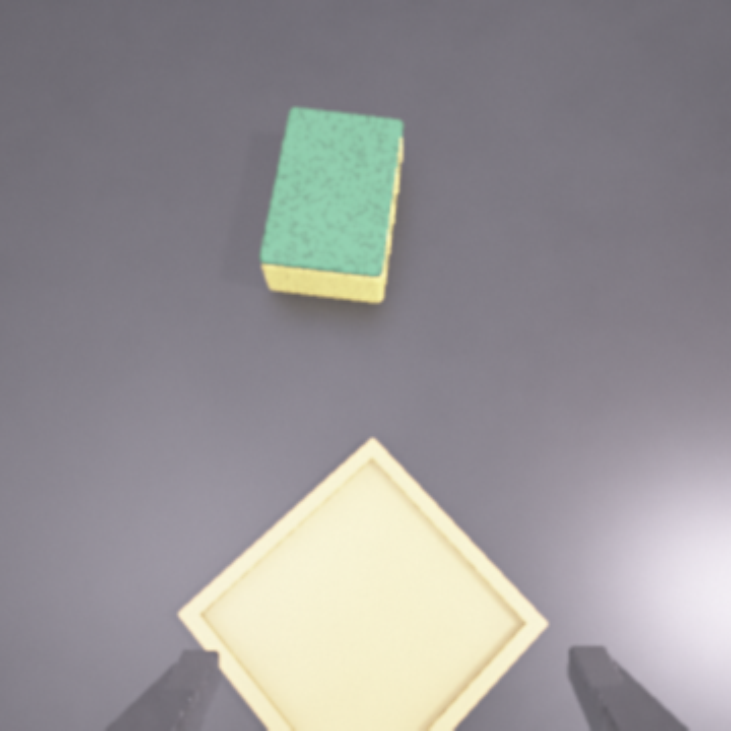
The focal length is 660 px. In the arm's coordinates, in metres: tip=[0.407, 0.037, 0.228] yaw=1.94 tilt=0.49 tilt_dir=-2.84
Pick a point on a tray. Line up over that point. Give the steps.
Tray: pixel (364, 610)
Going straight down, the gripper lands at: (380, 624)
Error right in the picture ≈ -0.009 m
Error up in the picture ≈ 0.008 m
Picture right, in the arm's axes = (cos(yaw), sin(yaw)) = (cos(1.94), sin(1.94)) = (-0.361, 0.933)
Picture up, in the arm's axes = (-sin(yaw), cos(yaw)) = (-0.933, -0.361)
Move = error right · picture right + error up · picture up = -0.009 · (-0.361, 0.933) + 0.008 · (-0.933, -0.361) = (-0.004, -0.011) m
Target = tip + move = (0.407, 0.037) + (-0.004, -0.011) = (0.403, 0.026) m
Length of the move = √((-0.004)² + (-0.011)²) = 0.012 m
Lined up before the move (within 0.02 m)? 0.012 < 0.02, so yes
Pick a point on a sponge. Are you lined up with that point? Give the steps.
Sponge: pixel (334, 206)
Going straight down, the gripper lands at: (380, 624)
Error right in the picture ≈ -0.029 m
Error up in the picture ≈ 0.242 m
Picture right, in the arm's axes = (cos(yaw), sin(yaw)) = (cos(1.94), sin(1.94)) = (-0.361, 0.933)
Picture up, in the arm's axes = (-sin(yaw), cos(yaw)) = (-0.933, -0.361)
Move = error right · picture right + error up · picture up = -0.029 · (-0.361, 0.933) + 0.242 · (-0.933, -0.361) = (-0.215, -0.114) m
Target = tip + move = (0.407, 0.037) + (-0.215, -0.114) = (0.192, -0.077) m
Length of the move = √((-0.215)² + (-0.114)²) = 0.243 m
Lined up (within 0.02 m)? 0.243 ≥ 0.02, so no
